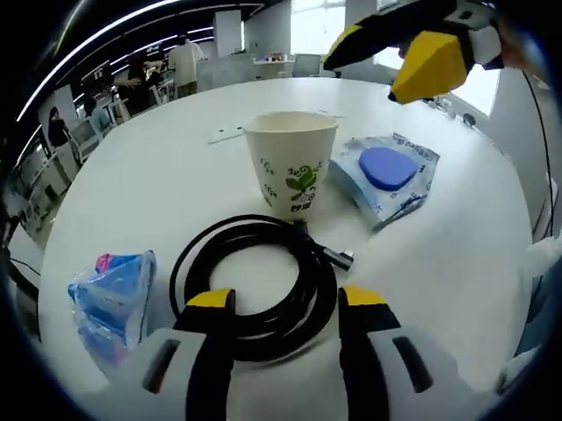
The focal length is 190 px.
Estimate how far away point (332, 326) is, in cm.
10.6
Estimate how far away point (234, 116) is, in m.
0.360
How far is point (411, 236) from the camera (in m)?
0.154
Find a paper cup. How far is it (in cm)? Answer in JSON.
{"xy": [290, 144], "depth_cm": 10.9}
